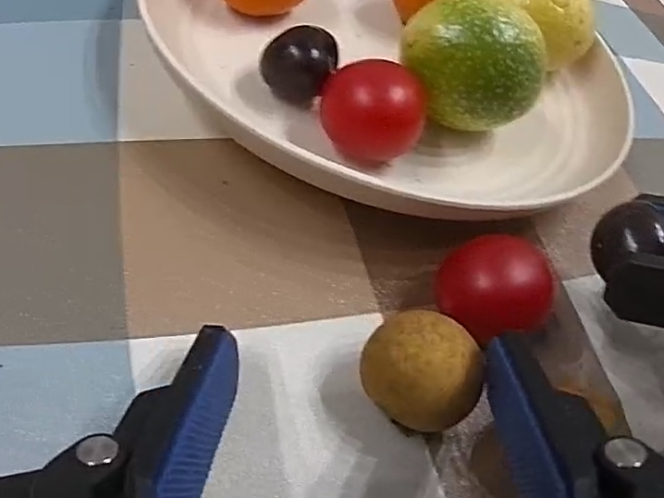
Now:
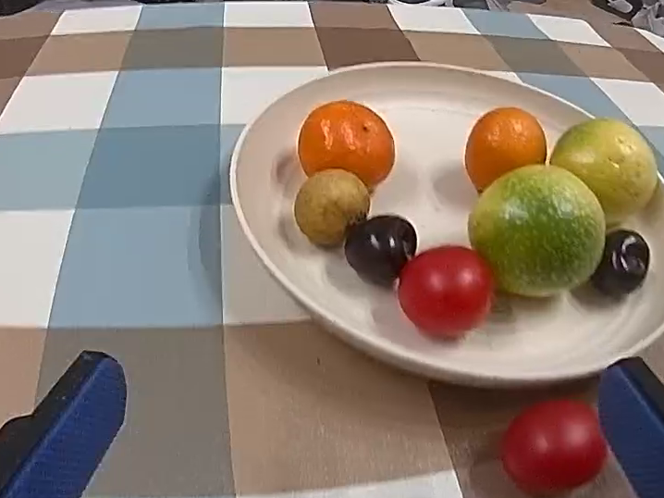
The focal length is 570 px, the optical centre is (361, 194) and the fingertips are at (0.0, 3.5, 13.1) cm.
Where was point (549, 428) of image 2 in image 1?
[489, 265]
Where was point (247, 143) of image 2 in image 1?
out of view
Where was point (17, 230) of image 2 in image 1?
out of view
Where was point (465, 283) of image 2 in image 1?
[397, 100]
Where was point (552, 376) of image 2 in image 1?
[494, 205]
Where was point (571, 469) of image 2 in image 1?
[516, 310]
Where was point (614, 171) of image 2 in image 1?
[557, 15]
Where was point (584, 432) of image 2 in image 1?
[528, 271]
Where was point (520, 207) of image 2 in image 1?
[462, 25]
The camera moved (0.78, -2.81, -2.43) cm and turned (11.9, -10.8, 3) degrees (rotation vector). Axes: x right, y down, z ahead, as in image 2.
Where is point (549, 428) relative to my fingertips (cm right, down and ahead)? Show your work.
In image 1: (489, 265)
Lens distortion: too large to triangulate
Depth by eye ~ 17.2 cm
Right of the camera ~ 6.3 cm
Down from the camera ~ 7.9 cm
From the fingertips = (right, down, depth) - fingertips = (6.3, 7.9, 17.2) - (0.0, 3.5, 13.1) = (6.3, 4.4, 4.1) cm
If I closed now, would that point be between the fingertips? no
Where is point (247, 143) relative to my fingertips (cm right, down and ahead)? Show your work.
In image 1: out of view, so can't triangulate
Depth by eye ~ 27.6 cm
Right of the camera = (x - centre x) * depth / focal length = (247 - 361) * 27.6 / 570 = -5.5 cm
Down from the camera = (y - centre y) * depth / focal length = (143 - 194) * 27.6 / 570 = -2.5 cm
From the fingertips = (right, down, depth) - fingertips = (-5.5, -2.5, 27.6) - (0.0, 3.5, 13.1) = (-5.5, -6.0, 14.5) cm
If I closed now, would that point be between the fingertips? no
